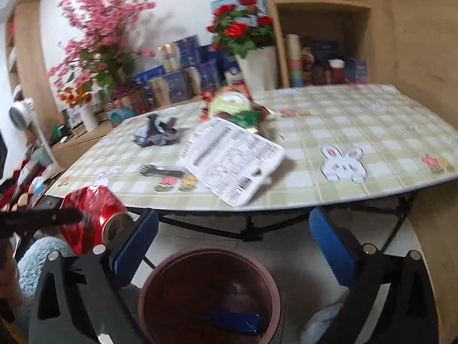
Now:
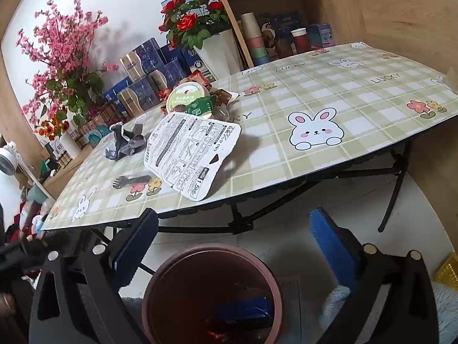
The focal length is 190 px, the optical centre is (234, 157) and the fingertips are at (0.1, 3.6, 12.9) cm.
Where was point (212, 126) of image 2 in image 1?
[257, 142]
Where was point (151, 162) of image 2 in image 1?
[188, 160]
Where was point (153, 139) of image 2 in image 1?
[194, 138]
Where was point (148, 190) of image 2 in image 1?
[181, 185]
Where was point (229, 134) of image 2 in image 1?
[273, 153]
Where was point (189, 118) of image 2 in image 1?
[235, 128]
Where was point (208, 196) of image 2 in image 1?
[246, 205]
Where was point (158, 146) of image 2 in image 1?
[200, 146]
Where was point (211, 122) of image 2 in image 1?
[257, 138]
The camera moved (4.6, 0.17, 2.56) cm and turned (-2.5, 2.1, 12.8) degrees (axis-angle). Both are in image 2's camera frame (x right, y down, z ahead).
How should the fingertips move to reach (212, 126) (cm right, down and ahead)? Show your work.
In image 1: (257, 142)
Lens distortion: small
Corrected for the turn = (257, 142) rotated by (2.5, -2.1, -12.8) degrees = (245, 130)
Shift in x = 245 - 212 = 33 px
Pixels from centre = 245 - 234 = 11 px
Depth = (focal length · move right - pixels from centre · move ahead) / shift = (190 · 4.6 - 11 · 2.56) / 33 = (874 - 28.16) / 33 = 845.84 / 33 = 25.6 cm
Right of the camera = (x - centre x) · depth / focal length = (212 - 234) · 25.6 / 190 = -3.0 cm
Down from the camera = (y - centre y) · depth / focal length = (126 - 157) · 25.6 / 190 = -4.2 cm
Offset = (right, down, depth) - fingertips = (-3.0, -4.2, 25.6) - (0.1, 3.6, 12.9) = (-3.1, -7.8, 12.7) cm
Between the fingers? no
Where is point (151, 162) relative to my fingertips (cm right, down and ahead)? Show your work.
In image 1: (188, 160)
Lens distortion: too large to triangulate
Depth by eye ≈ 27.9 cm
Right of the camera ≈ -13.2 cm
Down from the camera ≈ 0.9 cm
Offset = (right, down, depth) - fingertips = (-13.2, 0.9, 27.9) - (0.1, 3.6, 12.9) = (-13.3, -2.7, 15.0) cm
Between the fingers? no
